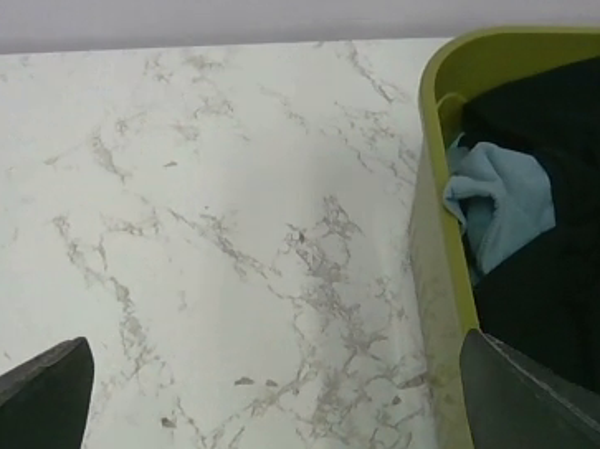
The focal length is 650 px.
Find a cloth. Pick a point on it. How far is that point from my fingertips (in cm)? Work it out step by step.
Where the fingertips would meet: pixel (274, 354), depth ≈ 14.9 cm
Cloth: pixel (498, 192), depth ≈ 35.9 cm
Ahead = object depth - fingertip depth = 35.9 - 14.9 = 21.0 cm
Right of the fingertips ≈ 12.2 cm
Down from the fingertips ≈ -6.4 cm
Straight-line distance = √(ahead² + right² + down²) = √(21.0² + 12.2² + (-6.4)²) = 25.1 cm
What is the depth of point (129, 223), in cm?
55.9
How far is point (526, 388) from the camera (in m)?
0.110
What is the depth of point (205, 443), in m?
0.453
